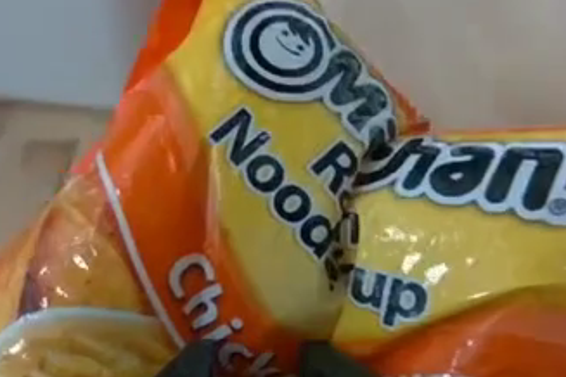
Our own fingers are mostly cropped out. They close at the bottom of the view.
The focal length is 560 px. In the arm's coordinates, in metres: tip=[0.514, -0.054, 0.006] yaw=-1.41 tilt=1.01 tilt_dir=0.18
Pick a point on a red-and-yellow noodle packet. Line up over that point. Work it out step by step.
Red-and-yellow noodle packet: pixel (535, 312)
Where the gripper would land: (259, 366)
Offset right in the image ≈ 0.039 m
Offset up in the image ≈ -0.007 m (measured in the arm's xy plane; from this camera angle, the point appears above the landing spot)
Image right, in the arm's axes = (cos(yaw), sin(yaw)) = (cos(-1.41), sin(-1.41)) = (0.160, -0.987)
Image up, in the arm's axes = (-sin(yaw), cos(yaw)) = (0.987, 0.160)
Move = offset right × image right + offset up × image up = 0.039 × (0.160, -0.987) + (-0.007) × (0.987, 0.160) = (-0.001, -0.040) m
Goal = tip + move = (0.514, -0.054) + (-0.001, -0.040) = (0.513, -0.094) m
Length of the move = √((-0.001)² + (-0.040)²) = 0.040 m
Already lined up (within 0.02 m)? 0.040 ≥ 0.02, so no
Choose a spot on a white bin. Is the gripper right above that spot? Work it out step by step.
White bin: pixel (4, 23)
Where the gripper would land: (259, 366)
Offset right in the image ≈ -0.070 m
Offset up in the image ≈ 0.107 m
Image right, in the arm's axes = (cos(yaw), sin(yaw)) = (cos(-1.41), sin(-1.41)) = (0.160, -0.987)
Image up, in the arm's axes = (-sin(yaw), cos(yaw)) = (0.987, 0.160)
Move = offset right × image right + offset up × image up = -0.070 × (0.160, -0.987) + 0.107 × (0.987, 0.160) = (0.094, 0.086) m
Goal = tip + move = (0.514, -0.054) + (0.094, 0.086) = (0.608, 0.032) m
Length of the move = √(0.094² + 0.086²) = 0.127 m
Lined up (within 0.02 m)? 0.127 ≥ 0.02, so no
